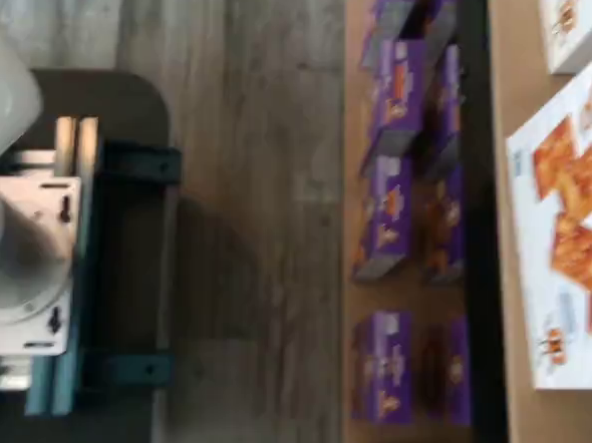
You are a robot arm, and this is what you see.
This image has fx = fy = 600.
Q: How far does the camera sit from point 537,436?
1) 12.4 inches 2) 6.5 inches
A: 1
Q: For this image, determine the depth of point 145,336.
1) 13.9 inches 2) 27.6 inches 3) 7.0 inches 4) 54.8 inches
A: 2
Q: Point 536,132 is how far from the camera?
1) 2.7 inches 2) 4.5 inches 3) 7.6 inches 4) 12.7 inches
A: 4
